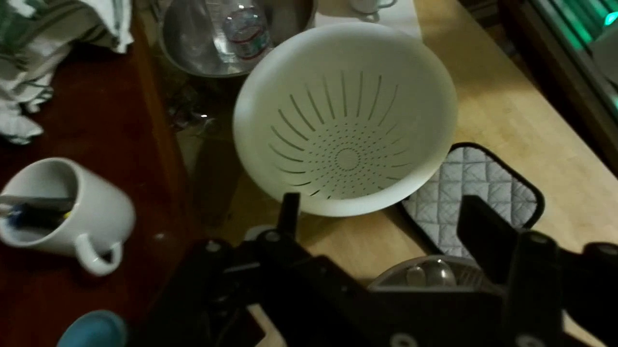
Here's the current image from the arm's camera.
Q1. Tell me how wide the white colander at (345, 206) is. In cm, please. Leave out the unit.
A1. 26.2

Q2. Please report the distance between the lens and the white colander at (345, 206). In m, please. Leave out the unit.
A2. 0.374

